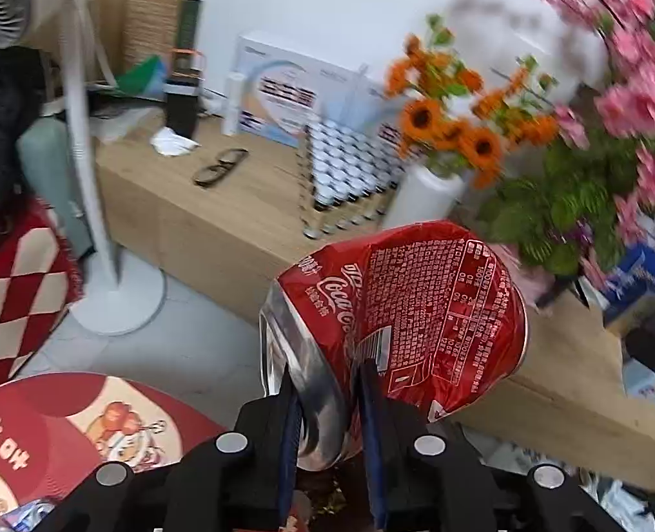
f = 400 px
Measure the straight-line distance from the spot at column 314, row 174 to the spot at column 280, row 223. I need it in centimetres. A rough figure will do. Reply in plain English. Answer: The spot at column 280, row 223 lies at a distance from the spot at column 314, row 174 of about 11 centimetres.
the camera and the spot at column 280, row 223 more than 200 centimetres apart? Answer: No
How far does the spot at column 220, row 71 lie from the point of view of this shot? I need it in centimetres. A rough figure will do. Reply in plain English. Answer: Along the camera's viewing axis, the spot at column 220, row 71 is 92 centimetres out.
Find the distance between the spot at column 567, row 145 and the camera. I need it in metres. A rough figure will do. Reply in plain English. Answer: The camera sees the spot at column 567, row 145 at a depth of 0.57 metres.
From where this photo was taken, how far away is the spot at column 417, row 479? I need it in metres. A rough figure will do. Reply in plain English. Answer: From the lens, the spot at column 417, row 479 is about 0.07 metres away.
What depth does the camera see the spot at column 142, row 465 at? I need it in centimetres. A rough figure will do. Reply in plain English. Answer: The spot at column 142, row 465 appears at a camera distance of 41 centimetres.
